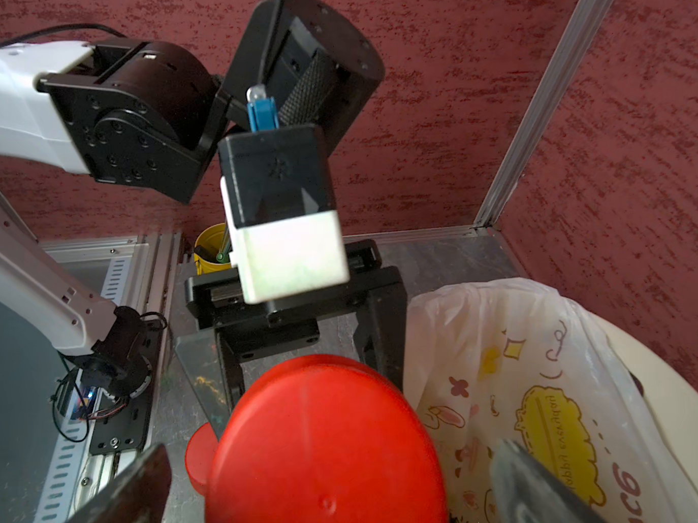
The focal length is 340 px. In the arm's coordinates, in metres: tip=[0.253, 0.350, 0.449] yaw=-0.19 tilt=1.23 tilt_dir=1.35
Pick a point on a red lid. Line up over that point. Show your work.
Red lid: at (324, 499)
Where the gripper would land: (329, 467)
Gap right in the picture: about -0.001 m
Gap up in the picture: about -0.008 m
Picture right, in the arm's axes = (cos(yaw), sin(yaw)) = (cos(-0.19), sin(-0.19)) = (0.982, -0.189)
Picture up, in the arm's axes = (-sin(yaw), cos(yaw)) = (0.189, 0.982)
Move = gap right * picture right + gap up * picture up = -0.001 * (0.982, -0.189) + (-0.008) * (0.189, 0.982) = (-0.002, -0.008) m
New position = tip + move = (0.253, 0.350) + (-0.002, -0.008) = (0.251, 0.342) m
Length of the move = sqrt((-0.002)^2 + (-0.008)^2) = 0.008 m
Already lined up (within 0.02 m)? 0.008 < 0.02, so yes
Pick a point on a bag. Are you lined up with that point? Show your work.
Bag: at (514, 370)
Where the gripper would land: (329, 467)
Gap right in the picture: about 0.192 m
Gap up in the picture: about 0.137 m
Picture right, in the arm's axes = (cos(yaw), sin(yaw)) = (cos(-0.19), sin(-0.19)) = (0.982, -0.189)
Picture up, in the arm's axes = (-sin(yaw), cos(yaw)) = (0.189, 0.982)
Move = gap right * picture right + gap up * picture up = 0.192 * (0.982, -0.189) + 0.137 * (0.189, 0.982) = (0.214, 0.098) m
New position = tip + move = (0.253, 0.350) + (0.214, 0.098) = (0.467, 0.448) m
Length of the move = sqrt(0.214^2 + 0.098^2) = 0.235 m
Lined up (within 0.02 m)? 0.235 >= 0.02, so no
